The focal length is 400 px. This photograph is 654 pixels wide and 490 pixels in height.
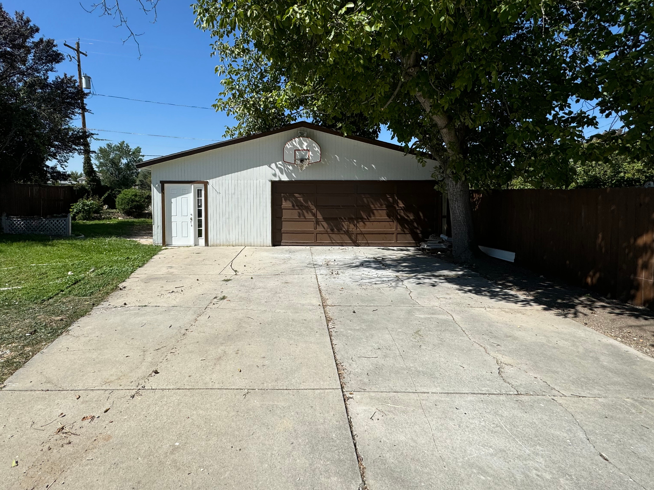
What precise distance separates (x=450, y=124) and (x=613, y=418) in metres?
6.77

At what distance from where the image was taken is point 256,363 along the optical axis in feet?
12.9

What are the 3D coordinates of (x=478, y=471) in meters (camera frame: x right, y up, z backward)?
(0.90, -1.36, -2.59)

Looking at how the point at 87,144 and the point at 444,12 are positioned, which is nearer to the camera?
the point at 444,12

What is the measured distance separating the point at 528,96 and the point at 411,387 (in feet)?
19.0

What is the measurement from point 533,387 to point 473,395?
1.95 ft

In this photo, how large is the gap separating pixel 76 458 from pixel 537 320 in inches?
214

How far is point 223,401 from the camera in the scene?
3.21 metres

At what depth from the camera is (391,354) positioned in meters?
4.29

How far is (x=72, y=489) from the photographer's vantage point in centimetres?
222

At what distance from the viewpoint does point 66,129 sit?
1706cm

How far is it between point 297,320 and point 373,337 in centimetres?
108

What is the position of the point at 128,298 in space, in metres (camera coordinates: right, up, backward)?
(-3.16, -0.84, -6.13)

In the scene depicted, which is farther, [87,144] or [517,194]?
[87,144]

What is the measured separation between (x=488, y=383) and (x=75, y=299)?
226 inches

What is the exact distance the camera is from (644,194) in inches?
242

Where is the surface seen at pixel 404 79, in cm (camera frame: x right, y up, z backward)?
(154, 338, -802)

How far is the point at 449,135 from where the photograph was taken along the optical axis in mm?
8928

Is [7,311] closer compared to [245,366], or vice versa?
[245,366]

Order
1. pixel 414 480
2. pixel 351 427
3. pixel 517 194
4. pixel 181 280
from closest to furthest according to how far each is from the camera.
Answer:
pixel 414 480 → pixel 351 427 → pixel 181 280 → pixel 517 194

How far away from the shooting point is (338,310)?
5.78 meters

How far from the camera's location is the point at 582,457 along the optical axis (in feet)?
9.12

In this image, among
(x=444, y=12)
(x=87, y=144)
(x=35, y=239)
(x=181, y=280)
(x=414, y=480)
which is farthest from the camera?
(x=87, y=144)
